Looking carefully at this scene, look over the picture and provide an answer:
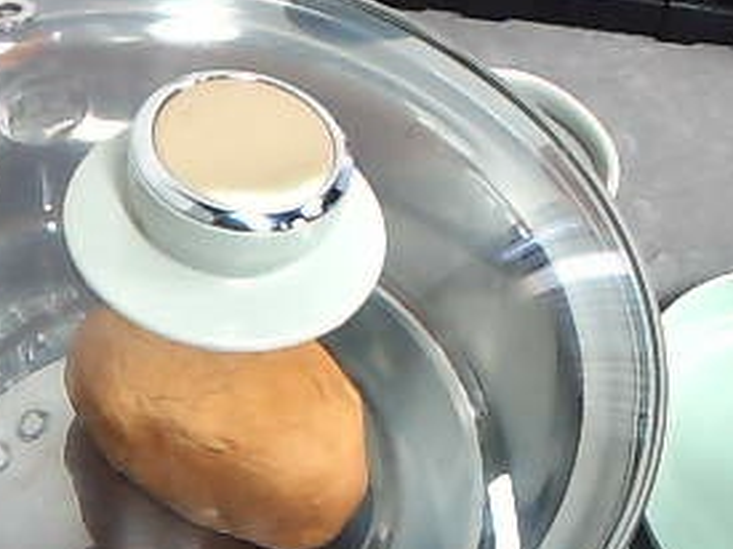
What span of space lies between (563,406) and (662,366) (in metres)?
0.035

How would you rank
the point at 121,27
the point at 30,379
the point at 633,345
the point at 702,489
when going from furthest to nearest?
the point at 702,489, the point at 30,379, the point at 121,27, the point at 633,345

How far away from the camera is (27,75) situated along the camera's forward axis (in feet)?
1.204

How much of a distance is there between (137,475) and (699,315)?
0.846 ft

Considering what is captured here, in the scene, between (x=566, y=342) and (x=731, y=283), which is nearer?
(x=566, y=342)

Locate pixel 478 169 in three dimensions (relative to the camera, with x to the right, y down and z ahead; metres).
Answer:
(0.035, -0.033, 0.383)

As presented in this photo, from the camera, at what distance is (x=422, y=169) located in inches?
15.49

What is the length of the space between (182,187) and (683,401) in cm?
30.3

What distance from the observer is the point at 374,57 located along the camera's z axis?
1.270 ft

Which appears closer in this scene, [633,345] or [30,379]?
[633,345]

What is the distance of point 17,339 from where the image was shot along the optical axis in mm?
408

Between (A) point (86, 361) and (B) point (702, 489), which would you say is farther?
(B) point (702, 489)

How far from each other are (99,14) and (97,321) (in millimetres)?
91

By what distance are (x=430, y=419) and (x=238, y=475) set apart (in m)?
0.097

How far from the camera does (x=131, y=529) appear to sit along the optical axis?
39.1cm

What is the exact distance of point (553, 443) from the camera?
1.153ft

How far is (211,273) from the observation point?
277 mm

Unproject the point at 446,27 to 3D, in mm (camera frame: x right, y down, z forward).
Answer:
(40, -124, 612)

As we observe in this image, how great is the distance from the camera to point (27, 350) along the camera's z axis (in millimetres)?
411

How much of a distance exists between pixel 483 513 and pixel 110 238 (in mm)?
171

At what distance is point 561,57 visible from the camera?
0.622 meters

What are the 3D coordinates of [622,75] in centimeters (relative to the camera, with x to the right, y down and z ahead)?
(13.3, -10.5, 62.3)

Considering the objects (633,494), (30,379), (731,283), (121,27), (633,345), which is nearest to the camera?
(633,494)
